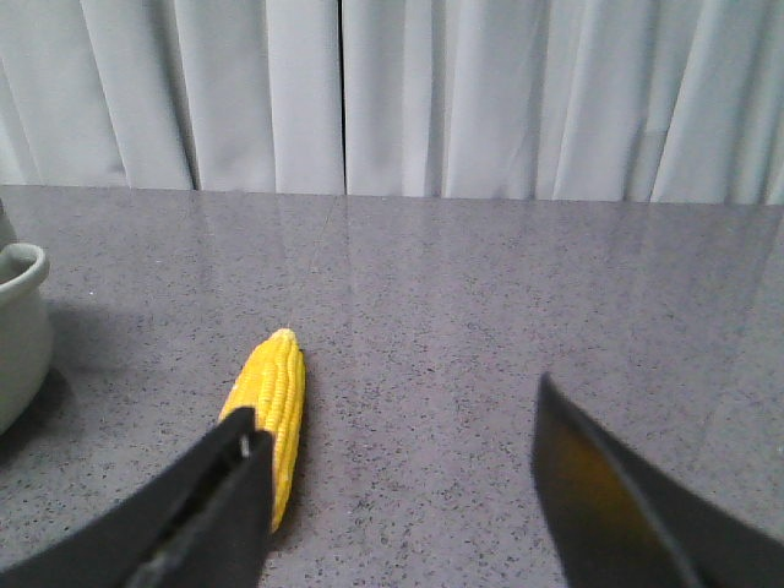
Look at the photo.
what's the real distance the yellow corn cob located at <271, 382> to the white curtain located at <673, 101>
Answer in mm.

590

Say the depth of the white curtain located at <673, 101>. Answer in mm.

711

